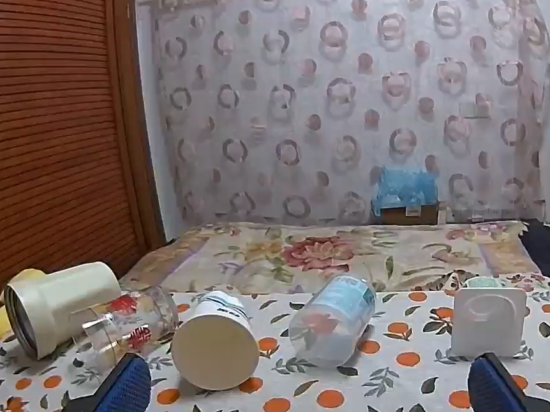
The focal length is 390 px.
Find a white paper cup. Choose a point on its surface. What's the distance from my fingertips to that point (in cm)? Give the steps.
Where the fingertips would meet: pixel (312, 357), depth ≈ 12.9 cm
White paper cup: pixel (214, 349), depth ≈ 30.1 cm
Forward = object depth − fingertip depth = 30.1 − 12.9 = 17.2 cm
Right of the fingertips ≈ -7.7 cm
Down from the fingertips ≈ 4.4 cm
Total distance = √(forward² + right² + down²) = √(17.2² + (-7.7)² + 4.4²) = 19.4 cm
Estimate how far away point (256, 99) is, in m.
2.136
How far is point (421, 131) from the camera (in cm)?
204.0
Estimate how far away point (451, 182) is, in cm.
207.3
